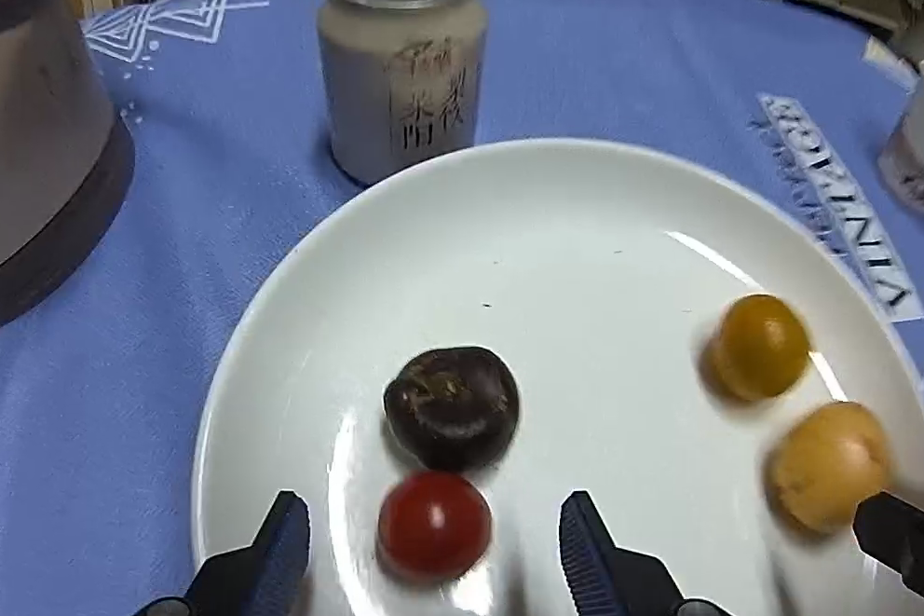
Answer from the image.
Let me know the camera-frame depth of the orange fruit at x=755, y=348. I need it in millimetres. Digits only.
169
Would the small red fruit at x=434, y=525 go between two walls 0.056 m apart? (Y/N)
Y
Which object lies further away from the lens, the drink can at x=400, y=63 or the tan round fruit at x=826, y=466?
drink can
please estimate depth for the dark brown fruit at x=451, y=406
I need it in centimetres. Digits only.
16.0
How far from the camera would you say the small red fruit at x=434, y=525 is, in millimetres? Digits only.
142
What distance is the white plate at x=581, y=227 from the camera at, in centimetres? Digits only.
21.5
